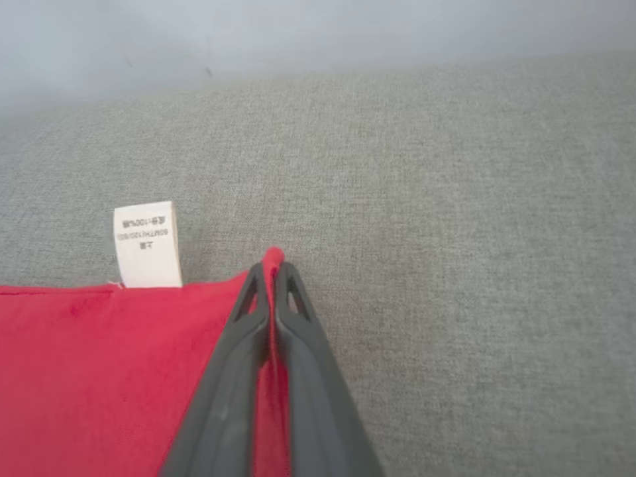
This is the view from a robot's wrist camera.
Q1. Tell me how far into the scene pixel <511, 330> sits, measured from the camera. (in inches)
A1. Somewhere near 5 in.

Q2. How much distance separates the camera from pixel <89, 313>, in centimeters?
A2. I'd estimate 13 cm.

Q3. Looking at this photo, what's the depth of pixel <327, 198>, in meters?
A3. Approximately 0.14 m.

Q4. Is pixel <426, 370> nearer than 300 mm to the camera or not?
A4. yes

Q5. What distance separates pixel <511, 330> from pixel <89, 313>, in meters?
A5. I'd say 0.16 m.

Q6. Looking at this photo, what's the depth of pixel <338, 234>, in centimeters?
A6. Close to 13 cm.

